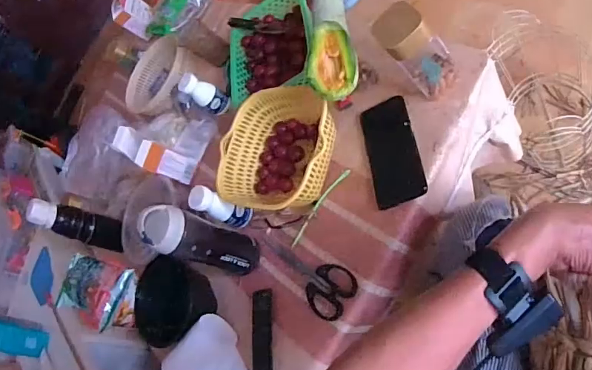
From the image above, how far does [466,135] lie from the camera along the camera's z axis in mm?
598

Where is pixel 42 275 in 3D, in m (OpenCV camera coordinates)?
(-0.639, 0.229, 1.005)

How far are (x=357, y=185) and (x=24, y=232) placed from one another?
1.03 m

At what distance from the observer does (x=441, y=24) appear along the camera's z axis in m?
1.17

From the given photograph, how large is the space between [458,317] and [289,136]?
0.49 metres

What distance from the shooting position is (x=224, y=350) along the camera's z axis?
0.68m

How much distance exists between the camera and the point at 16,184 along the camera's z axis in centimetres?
139.1

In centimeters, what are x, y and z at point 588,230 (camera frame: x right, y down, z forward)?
(23.0, 3.6, 30.4)

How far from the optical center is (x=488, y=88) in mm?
611

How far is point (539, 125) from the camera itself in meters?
0.92

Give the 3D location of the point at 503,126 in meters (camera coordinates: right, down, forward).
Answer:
(0.320, -0.091, 0.648)

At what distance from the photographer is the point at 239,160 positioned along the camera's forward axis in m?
0.75

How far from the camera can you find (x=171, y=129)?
37.68 inches

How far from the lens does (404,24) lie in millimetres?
520
